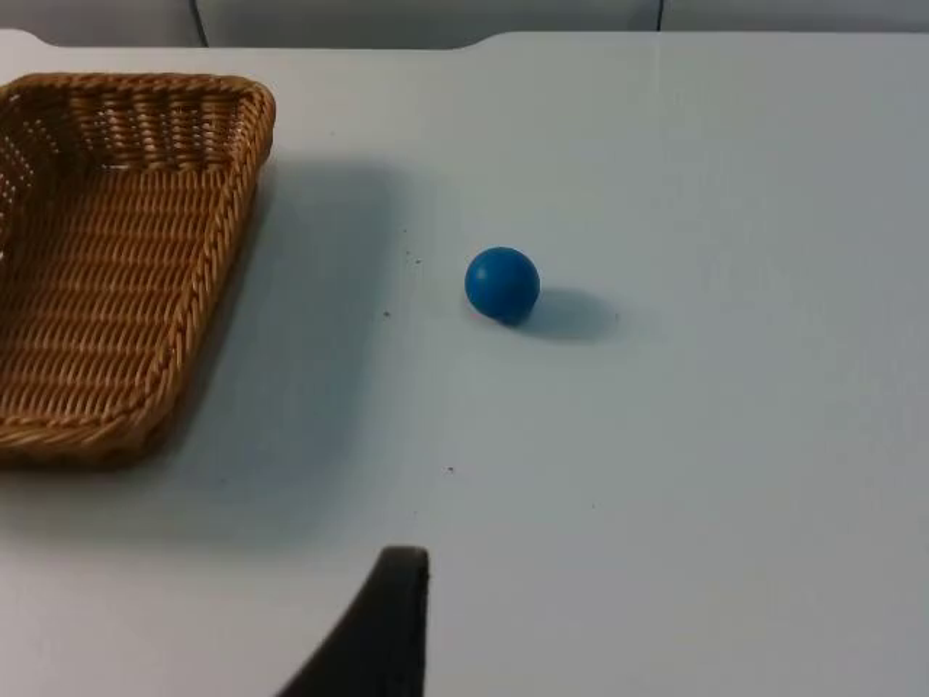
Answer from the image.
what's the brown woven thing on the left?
It's a wicker basket.

Can I get the width of the blue ball at (504, 283)?
4.3 centimeters.

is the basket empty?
Yes, looks empty.

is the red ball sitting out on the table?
The ball is blue, not red.

